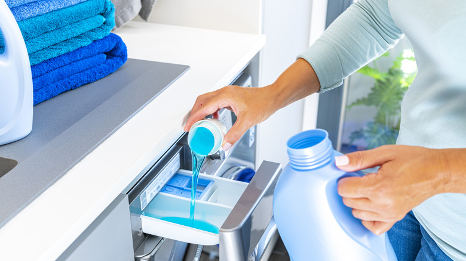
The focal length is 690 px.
**Question:** Would you mind estimating how wide the measuring cap is (meters)? No need to be exact.
**Answer:** 0.06 m

